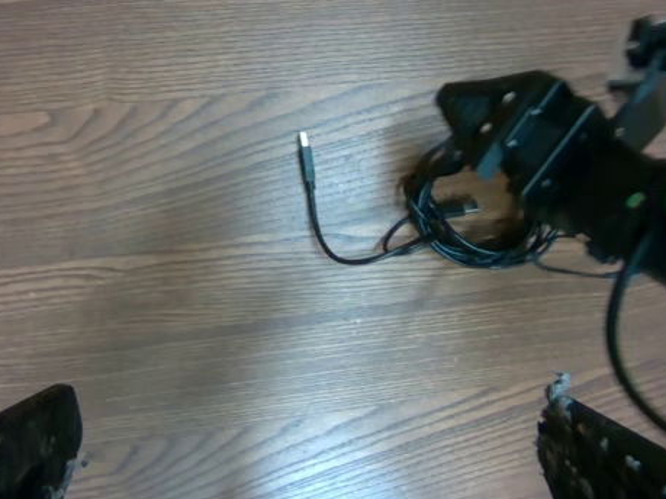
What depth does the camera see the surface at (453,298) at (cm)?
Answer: About 43.1 cm from the camera.
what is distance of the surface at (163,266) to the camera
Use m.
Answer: Roughly 0.392 m from the viewpoint.
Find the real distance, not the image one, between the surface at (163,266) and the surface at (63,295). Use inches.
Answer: About 3.3 in.
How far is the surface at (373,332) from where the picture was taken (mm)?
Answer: Approximately 422 mm.
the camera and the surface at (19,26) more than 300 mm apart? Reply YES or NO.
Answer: YES
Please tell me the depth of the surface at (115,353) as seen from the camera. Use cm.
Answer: The depth is 39.1 cm.
